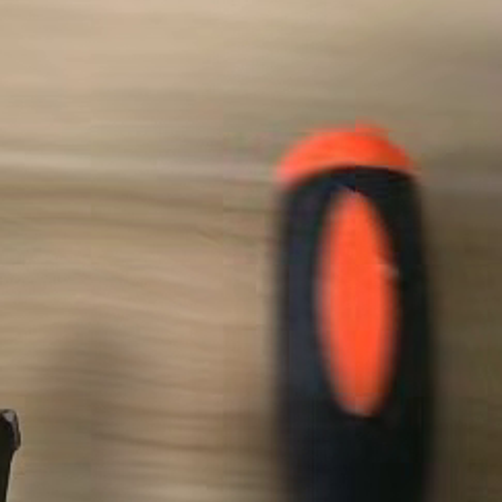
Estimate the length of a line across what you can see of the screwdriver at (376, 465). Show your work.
True size: about 2.0 cm
Opposite edges: (284, 465), (426, 465)
Size in the image = 426 - 284 = 142 px
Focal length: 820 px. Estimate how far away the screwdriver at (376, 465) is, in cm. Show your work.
Depth = focal length * true size / size in the image = 820 * 2.0 / 142 = 11.5 cm
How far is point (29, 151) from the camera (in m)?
0.153
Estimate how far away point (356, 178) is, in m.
0.121
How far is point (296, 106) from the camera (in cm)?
15.7
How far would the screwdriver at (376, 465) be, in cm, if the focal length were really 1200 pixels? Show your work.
Depth = focal length * true size / size in the image = 1200 * 2.0 / 142 = 16.9 cm
